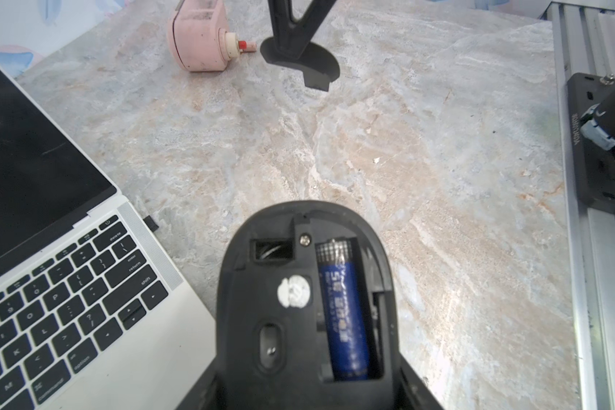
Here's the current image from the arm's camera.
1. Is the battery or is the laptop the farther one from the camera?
The laptop is the farther one.
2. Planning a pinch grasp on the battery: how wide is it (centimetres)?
Probably around 1.1 cm.
